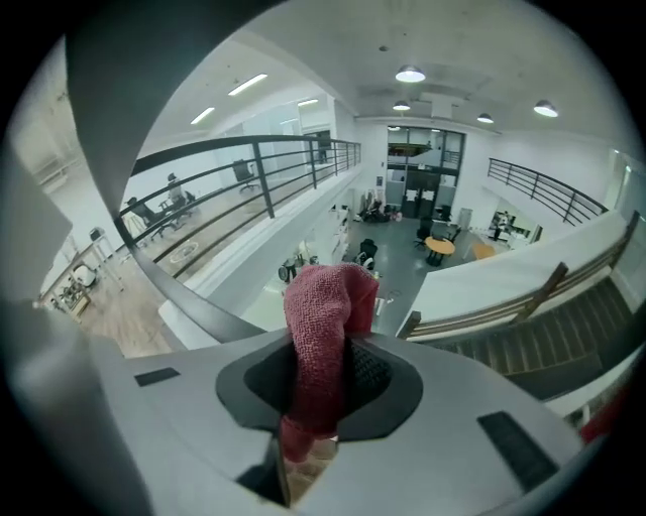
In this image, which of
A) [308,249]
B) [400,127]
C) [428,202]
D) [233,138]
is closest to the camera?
[233,138]

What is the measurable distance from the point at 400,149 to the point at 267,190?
7.239 meters

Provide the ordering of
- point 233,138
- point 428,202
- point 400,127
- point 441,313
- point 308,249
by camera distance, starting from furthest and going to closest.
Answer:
1. point 428,202
2. point 400,127
3. point 308,249
4. point 441,313
5. point 233,138

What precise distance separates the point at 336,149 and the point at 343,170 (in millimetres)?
1076

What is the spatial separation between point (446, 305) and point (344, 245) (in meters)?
3.746

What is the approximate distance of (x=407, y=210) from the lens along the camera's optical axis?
7254mm

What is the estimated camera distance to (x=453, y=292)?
5.454ft

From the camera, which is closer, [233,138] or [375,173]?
[233,138]

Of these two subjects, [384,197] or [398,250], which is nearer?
[398,250]

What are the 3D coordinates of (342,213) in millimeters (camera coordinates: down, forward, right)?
(-1268, 4547, 630)

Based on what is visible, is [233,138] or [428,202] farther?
[428,202]

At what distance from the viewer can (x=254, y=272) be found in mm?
1244

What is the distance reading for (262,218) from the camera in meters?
1.755

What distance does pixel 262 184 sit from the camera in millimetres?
1489

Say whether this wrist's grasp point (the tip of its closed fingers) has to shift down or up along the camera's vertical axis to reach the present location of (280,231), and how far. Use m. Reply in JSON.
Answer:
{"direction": "up", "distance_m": 0.285}

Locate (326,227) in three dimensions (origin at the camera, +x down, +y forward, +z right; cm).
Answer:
(-67.0, 369.7, 10.9)

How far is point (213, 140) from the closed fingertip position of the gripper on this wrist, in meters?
1.439

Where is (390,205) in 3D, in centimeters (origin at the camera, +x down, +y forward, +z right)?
(-261.2, 744.4, 358.6)

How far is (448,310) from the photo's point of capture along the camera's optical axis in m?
1.855

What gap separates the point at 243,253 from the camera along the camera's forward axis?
1.197 m

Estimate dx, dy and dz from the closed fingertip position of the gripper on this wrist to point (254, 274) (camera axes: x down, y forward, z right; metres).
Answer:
(0.121, 1.143, -0.574)

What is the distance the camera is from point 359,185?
7.165 meters

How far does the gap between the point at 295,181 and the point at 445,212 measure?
26.312 feet

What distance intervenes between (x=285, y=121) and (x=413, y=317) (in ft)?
19.431

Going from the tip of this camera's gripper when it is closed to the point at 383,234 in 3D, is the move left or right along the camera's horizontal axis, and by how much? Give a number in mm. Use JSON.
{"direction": "right", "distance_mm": 2703}

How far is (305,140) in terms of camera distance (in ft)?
6.651

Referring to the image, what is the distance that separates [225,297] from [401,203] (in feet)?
27.510
